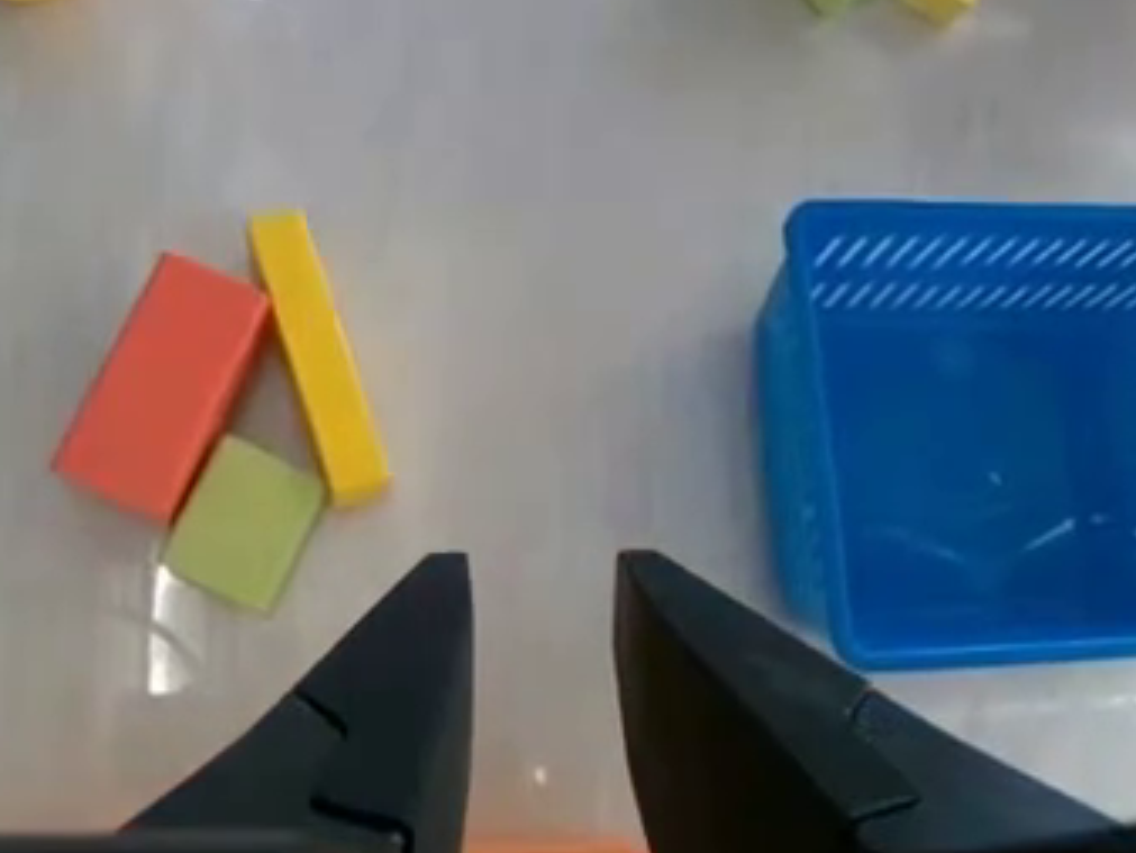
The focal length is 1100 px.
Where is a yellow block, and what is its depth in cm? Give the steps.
Pixel: (315, 342)
Endpoints: (274, 213), (364, 496)
Apparent size = √((364 - 274)² + (496 - 213)²) = 297 px
Physical size ≈ 7.7 cm
Distance from the camera = focal length · physical size / apparent size = 1100 · 7.7 / 297 = 28.5 cm
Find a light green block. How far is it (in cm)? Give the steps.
Pixel: (247, 517)
Endpoints: (211, 592), (277, 459)
Apparent size = √((277 - 211)² + (592 - 459)²) = 148 px
Physical size ≈ 3.6 cm
Distance from the camera = focal length · physical size / apparent size = 1100 · 3.6 / 148 = 26.8 cm
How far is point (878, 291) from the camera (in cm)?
30.6
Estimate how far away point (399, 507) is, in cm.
29.3
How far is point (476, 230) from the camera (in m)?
0.314
